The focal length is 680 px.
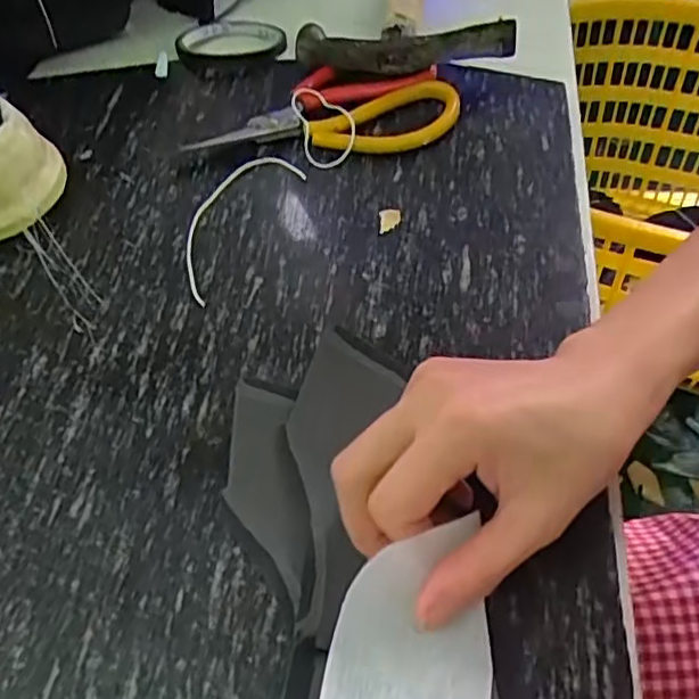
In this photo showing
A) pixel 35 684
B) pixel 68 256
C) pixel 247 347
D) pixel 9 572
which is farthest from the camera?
pixel 68 256

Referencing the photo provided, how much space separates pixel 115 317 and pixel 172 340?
3.9 centimetres

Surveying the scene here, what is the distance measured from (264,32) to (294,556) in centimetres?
41.0

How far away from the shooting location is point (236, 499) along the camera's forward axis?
300mm

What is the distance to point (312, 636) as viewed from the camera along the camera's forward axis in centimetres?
25.4

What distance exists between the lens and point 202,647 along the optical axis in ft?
0.884

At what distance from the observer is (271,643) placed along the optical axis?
0.880ft

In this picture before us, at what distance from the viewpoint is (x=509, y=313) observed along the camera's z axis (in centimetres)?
35.1

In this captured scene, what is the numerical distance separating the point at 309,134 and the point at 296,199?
0.161ft

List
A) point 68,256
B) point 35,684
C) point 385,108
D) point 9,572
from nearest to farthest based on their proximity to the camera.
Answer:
point 35,684, point 9,572, point 68,256, point 385,108

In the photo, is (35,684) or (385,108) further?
(385,108)

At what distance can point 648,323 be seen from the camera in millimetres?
288

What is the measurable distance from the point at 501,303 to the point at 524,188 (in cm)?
8.6

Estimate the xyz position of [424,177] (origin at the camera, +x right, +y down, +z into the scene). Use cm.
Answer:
(4.5, -10.5, 41.2)

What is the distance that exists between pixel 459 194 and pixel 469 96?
0.093 meters

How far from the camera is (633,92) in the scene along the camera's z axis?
3.408 ft

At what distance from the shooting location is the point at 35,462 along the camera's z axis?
32.1cm

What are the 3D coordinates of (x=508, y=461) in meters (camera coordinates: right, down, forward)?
(0.055, 0.039, 0.236)

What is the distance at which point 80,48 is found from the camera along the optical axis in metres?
0.542

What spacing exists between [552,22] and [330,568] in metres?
0.501

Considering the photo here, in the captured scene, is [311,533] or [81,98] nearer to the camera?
[311,533]

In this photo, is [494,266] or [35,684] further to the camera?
[494,266]

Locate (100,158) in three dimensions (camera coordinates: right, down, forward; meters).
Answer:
(-0.162, -0.124, 0.441)
